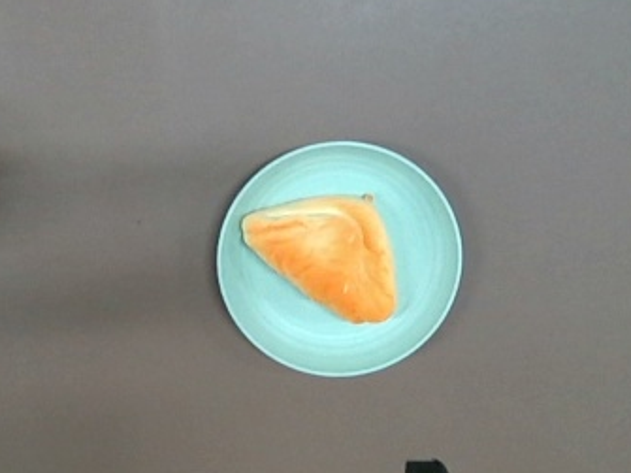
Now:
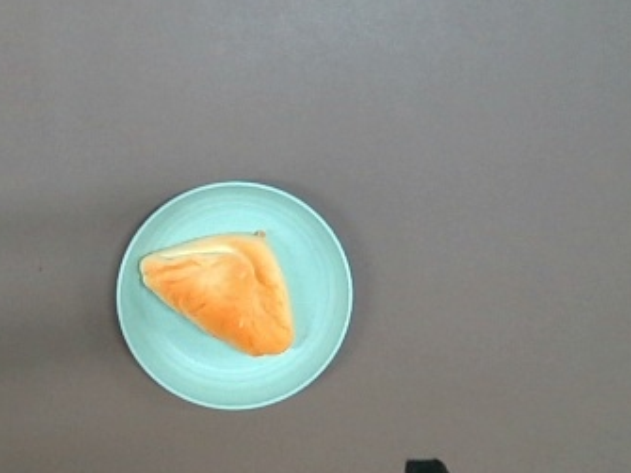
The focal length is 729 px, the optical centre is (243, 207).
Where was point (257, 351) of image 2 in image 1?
[358, 318]
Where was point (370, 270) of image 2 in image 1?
[479, 241]
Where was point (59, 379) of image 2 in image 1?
[152, 335]
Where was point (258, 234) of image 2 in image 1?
[366, 197]
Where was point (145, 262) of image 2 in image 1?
[249, 221]
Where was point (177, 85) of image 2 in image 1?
[291, 38]
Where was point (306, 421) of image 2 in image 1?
[400, 392]
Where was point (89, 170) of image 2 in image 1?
[194, 123]
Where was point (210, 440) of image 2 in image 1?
[300, 405]
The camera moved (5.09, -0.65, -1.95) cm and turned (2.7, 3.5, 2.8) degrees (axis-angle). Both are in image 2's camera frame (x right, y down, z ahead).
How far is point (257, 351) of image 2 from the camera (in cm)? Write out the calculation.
In image 1: (358, 318)
Lens distortion: small
Corrected for the turn = (358, 318) rotated by (-2.7, -3.5, -2.8) degrees = (320, 348)
Shift in x = 320 - 257 = 63 px
Pixels from centre = 320 - 243 = 77 px
Depth = (focal length * move right - pixels from centre * move ahead) / shift = (729 * 5.09 - 77 * (-1.95)) / 63 = (3710.61 - (-150.15)) / 63 = 3860.76 / 63 = 61.3 cm
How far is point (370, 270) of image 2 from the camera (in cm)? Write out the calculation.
In image 1: (479, 241)
Lens distortion: small
Corrected for the turn = (479, 241) rotated by (-2.7, -3.5, -2.8) degrees = (433, 264)
Shift in x = 433 - 370 = 63 px
Pixels from centre = 433 - 243 = 190 px
Depth = (focal length * move right - pixels from centre * move ahead) / shift = (729 * 5.09 - 190 * (-1.95)) / 63 = (3710.61 - (-370.5)) / 63 = 4081.11 / 63 = 64.8 cm
